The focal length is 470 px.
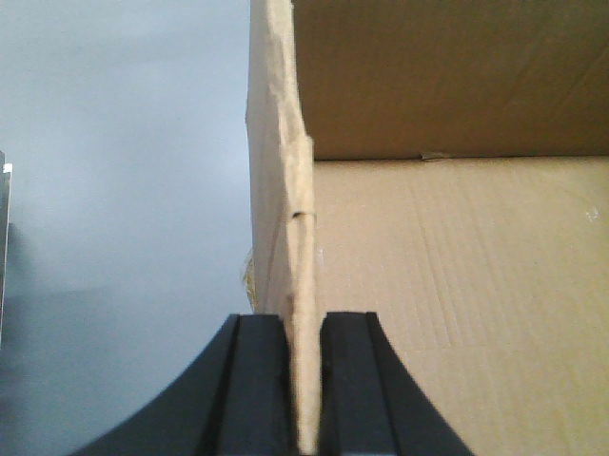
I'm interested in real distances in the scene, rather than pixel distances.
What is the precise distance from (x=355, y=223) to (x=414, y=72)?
0.112 meters

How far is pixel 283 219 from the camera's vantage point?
4.44 inches

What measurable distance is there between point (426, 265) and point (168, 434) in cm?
27.8

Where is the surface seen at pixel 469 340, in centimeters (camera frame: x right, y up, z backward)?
(10.9, -8.3, -29.3)

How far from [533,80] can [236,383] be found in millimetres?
297

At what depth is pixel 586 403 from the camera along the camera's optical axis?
287 millimetres

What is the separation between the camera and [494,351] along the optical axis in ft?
0.946

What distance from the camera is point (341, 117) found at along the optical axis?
32.3cm

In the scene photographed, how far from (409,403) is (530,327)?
0.848ft

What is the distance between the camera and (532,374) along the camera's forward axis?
0.282 m

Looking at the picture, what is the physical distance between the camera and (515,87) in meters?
0.309

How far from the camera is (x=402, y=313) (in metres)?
0.300

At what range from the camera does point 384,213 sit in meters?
0.340

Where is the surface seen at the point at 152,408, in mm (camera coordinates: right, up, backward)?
(-23, -32, -76)
